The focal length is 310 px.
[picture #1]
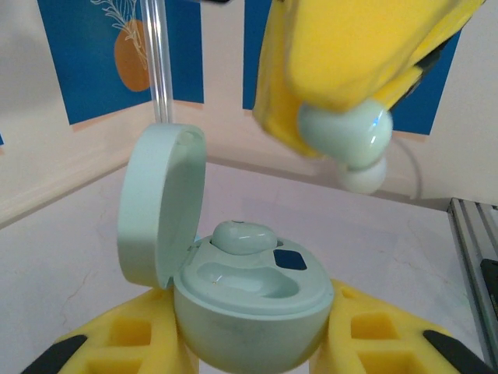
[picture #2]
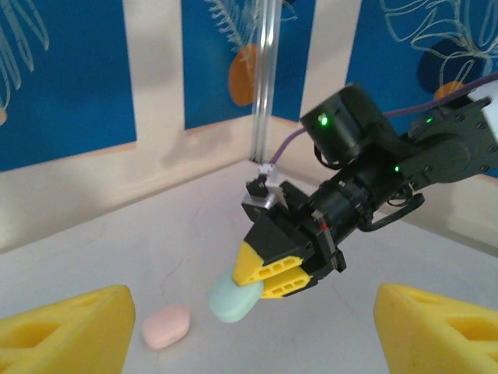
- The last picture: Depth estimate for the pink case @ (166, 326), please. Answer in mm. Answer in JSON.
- {"estimate_mm": 370}
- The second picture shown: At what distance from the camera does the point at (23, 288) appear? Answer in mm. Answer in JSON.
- {"estimate_mm": 436}
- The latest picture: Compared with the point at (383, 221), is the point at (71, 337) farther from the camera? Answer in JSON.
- {"estimate": false}
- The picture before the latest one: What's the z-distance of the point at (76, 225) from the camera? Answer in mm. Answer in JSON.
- {"estimate_mm": 524}
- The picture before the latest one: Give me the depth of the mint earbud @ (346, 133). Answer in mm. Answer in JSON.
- {"estimate_mm": 63}
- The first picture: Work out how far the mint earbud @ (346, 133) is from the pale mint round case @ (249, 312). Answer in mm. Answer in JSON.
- {"estimate_mm": 41}
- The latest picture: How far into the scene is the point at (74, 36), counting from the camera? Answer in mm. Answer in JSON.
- {"estimate_mm": 492}
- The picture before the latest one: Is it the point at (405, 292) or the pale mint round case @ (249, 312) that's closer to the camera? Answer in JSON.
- {"estimate": "pale mint round case @ (249, 312)"}
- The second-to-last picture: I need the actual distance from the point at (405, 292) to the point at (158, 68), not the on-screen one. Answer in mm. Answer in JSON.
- {"estimate_mm": 732}
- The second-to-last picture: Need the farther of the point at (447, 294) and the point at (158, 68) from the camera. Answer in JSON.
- {"estimate": "point at (158, 68)"}
